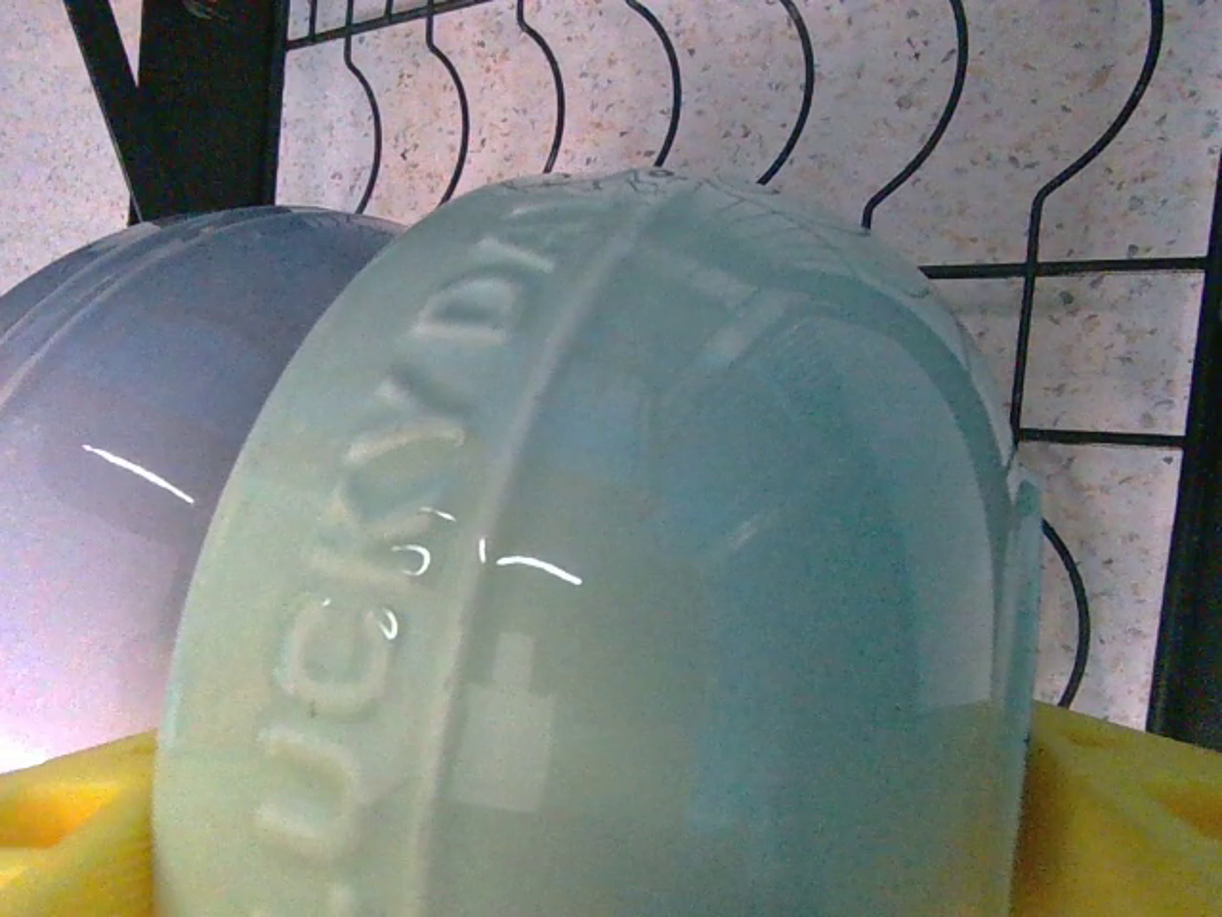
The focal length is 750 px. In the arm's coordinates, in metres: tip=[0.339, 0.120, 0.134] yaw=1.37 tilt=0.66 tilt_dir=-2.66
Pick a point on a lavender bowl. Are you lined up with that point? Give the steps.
Lavender bowl: pixel (132, 419)
Going straight down, the gripper lands at: (624, 743)
Error right in the image: about -0.054 m
Error up in the image: about 0.041 m
Image right, in the arm's axes = (cos(yaw), sin(yaw)) = (cos(1.37), sin(1.37)) = (0.199, 0.980)
Image up, in the arm's axes = (-sin(yaw), cos(yaw)) = (-0.980, 0.199)
Move = error right * image right + error up * image up = -0.054 * (0.199, 0.980) + 0.041 * (-0.980, 0.199) = (-0.051, -0.045) m
Target = tip + move = (0.339, 0.120) + (-0.051, -0.045) = (0.288, 0.075) m
Length of the move = sqrt((-0.051)^2 + (-0.045)^2) = 0.068 m
Lined up (within 0.02 m)? 0.068 >= 0.02, so no
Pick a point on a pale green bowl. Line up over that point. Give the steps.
Pale green bowl: pixel (631, 575)
Going straight down, the gripper lands at: (624, 743)
Error right in the image: about 0.013 m
Error up in the image: about 0.024 m
Image right, in the arm's axes = (cos(yaw), sin(yaw)) = (cos(1.37), sin(1.37)) = (0.199, 0.980)
Image up, in the arm's axes = (-sin(yaw), cos(yaw)) = (-0.980, 0.199)
Move = error right * image right + error up * image up = 0.013 * (0.199, 0.980) + 0.024 * (-0.980, 0.199) = (-0.021, 0.018) m
Target = tip + move = (0.339, 0.120) + (-0.021, 0.018) = (0.318, 0.138) m
Length of the move = sqrt((-0.021)^2 + 0.018^2) = 0.028 m
Lined up before moving (within 0.02 m)? 0.028 >= 0.02, so no
